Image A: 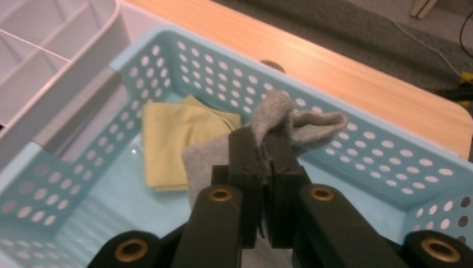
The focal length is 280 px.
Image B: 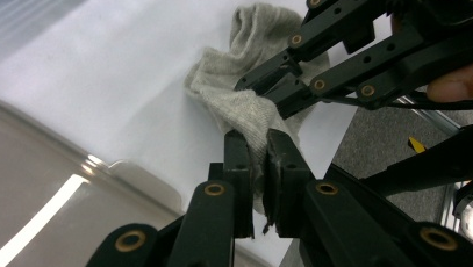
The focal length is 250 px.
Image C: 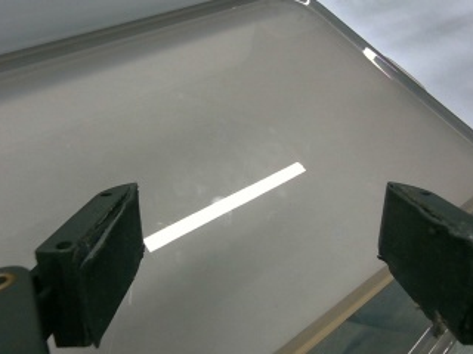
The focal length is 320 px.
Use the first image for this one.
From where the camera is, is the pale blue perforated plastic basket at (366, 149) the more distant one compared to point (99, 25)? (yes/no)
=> No.
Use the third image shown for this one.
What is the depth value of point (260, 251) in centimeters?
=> 14.4 centimeters.
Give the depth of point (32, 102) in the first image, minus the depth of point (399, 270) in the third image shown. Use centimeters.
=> 12.6 centimeters.
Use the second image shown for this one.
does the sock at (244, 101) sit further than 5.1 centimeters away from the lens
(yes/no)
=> Yes.
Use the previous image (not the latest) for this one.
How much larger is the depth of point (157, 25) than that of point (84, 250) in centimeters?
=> 4.6 centimeters.
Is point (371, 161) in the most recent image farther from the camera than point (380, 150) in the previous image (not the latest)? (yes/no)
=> No.
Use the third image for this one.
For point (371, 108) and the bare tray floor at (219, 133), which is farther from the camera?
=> Point (371, 108).
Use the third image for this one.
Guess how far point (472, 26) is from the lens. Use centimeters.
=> 28.3 centimeters.
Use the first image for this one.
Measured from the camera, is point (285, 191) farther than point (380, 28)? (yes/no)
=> No.
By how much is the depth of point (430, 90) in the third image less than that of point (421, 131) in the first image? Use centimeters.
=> 10.8 centimeters.
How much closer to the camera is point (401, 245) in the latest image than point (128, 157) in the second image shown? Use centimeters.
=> 5.9 centimeters.
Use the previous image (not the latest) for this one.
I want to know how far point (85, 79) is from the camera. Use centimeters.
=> 14.7 centimeters.
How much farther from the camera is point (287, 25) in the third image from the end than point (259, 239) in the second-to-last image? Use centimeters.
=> 117.7 centimeters.
